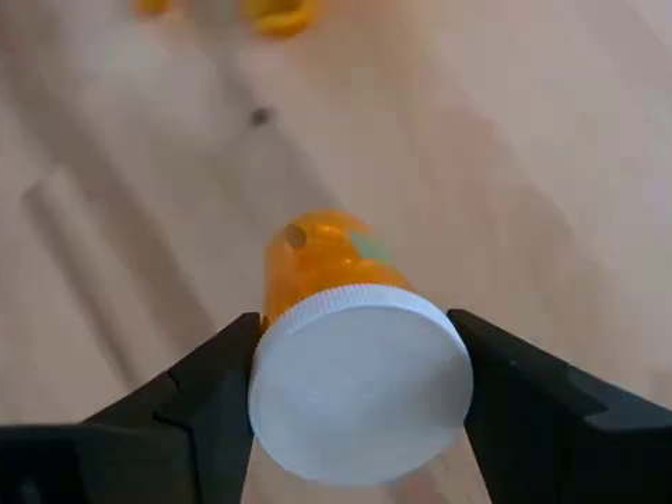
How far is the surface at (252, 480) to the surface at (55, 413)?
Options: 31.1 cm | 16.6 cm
16.6 cm
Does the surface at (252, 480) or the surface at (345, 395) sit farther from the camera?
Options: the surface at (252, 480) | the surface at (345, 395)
the surface at (252, 480)
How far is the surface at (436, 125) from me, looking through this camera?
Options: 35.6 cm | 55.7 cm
35.6 cm
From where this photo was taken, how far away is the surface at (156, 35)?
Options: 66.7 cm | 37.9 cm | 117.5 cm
37.9 cm
